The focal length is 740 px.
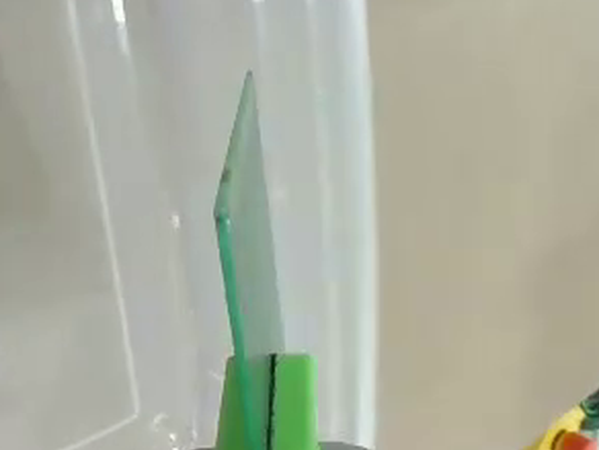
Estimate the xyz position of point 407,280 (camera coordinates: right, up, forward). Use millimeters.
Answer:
(60, -31, 413)

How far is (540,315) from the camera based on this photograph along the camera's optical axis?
0.524 m

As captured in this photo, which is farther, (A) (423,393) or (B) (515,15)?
(A) (423,393)

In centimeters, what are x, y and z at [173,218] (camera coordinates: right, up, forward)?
(-5.2, 0.2, 30.5)

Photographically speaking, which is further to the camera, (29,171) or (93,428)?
(93,428)

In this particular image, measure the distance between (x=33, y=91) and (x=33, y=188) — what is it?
0.119ft

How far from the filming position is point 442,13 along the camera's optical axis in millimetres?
368

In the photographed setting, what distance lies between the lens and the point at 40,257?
0.272 meters

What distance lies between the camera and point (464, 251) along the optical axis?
0.439 m

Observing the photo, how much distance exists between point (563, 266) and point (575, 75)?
0.141 metres

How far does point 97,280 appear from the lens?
0.955ft

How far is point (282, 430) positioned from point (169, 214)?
187 mm

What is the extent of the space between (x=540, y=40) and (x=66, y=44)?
294 millimetres

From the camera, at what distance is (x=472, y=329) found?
0.469m

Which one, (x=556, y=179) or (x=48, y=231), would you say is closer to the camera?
(x=48, y=231)

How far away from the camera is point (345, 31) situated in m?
0.203

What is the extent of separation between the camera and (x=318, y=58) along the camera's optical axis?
214 millimetres
